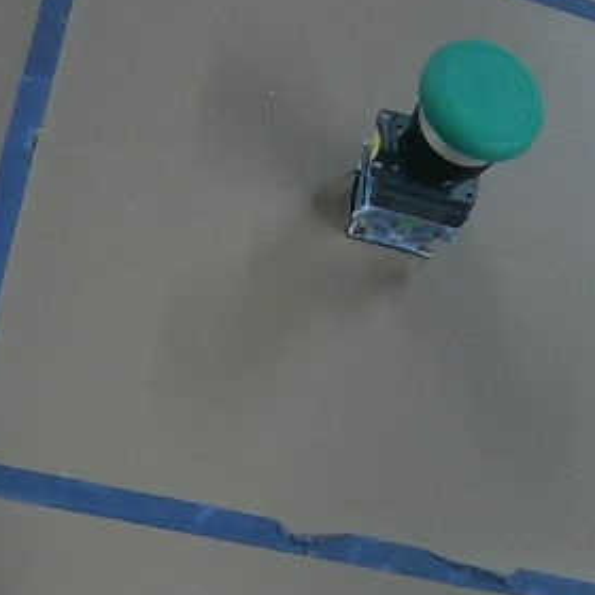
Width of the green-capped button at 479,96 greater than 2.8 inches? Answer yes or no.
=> No
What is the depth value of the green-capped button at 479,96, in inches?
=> 11 inches
